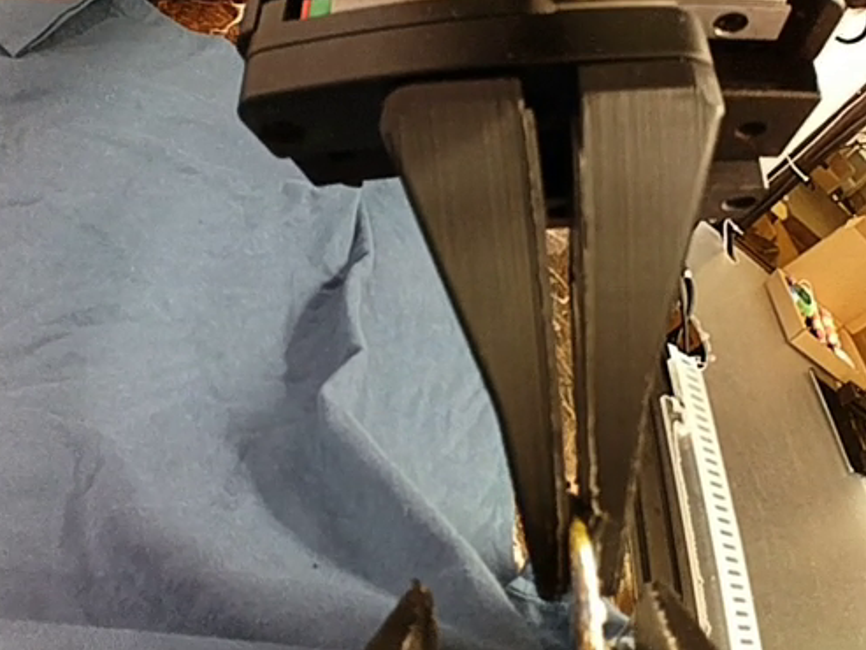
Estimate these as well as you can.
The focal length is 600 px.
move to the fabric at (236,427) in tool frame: 12.7 centimeters left / 6.3 centimeters down / 12.8 centimeters forward.
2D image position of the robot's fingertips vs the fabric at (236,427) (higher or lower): Lower.
